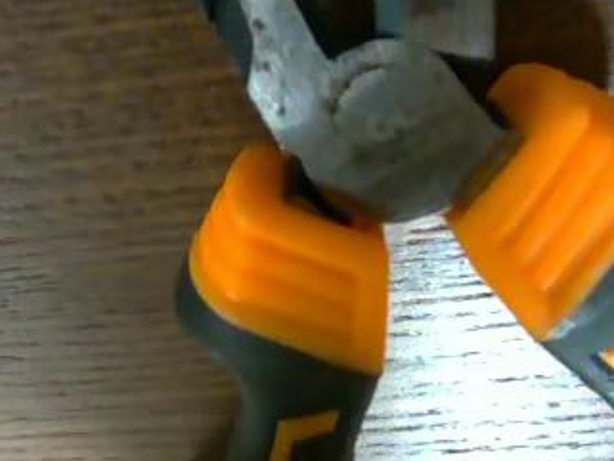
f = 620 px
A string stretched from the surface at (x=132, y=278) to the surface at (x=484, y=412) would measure 2.1 inches.
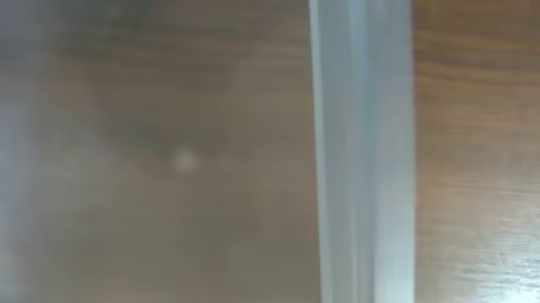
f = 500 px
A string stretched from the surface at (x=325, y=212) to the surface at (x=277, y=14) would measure 5.4 inches.
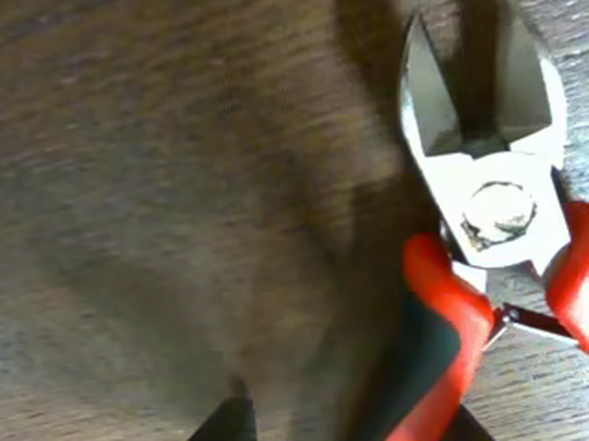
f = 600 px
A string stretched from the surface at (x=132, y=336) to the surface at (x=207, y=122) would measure 1.5 inches.
